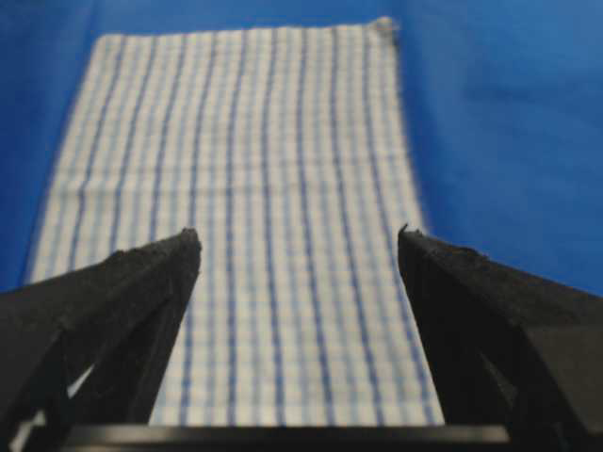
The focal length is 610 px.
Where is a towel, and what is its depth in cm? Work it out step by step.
Pixel: (273, 187)
Endpoints: (35, 242), (421, 220)
Size in the image = sqrt((421 - 35)**2 + (242 - 220)**2) = 387 px
Real size ~ 25.3 cm
Depth = focal length * real size / size in the image = 610 * 25.3 / 387 = 39.9 cm
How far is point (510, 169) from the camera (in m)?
0.432
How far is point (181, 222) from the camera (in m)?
0.409
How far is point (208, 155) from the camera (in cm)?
44.2
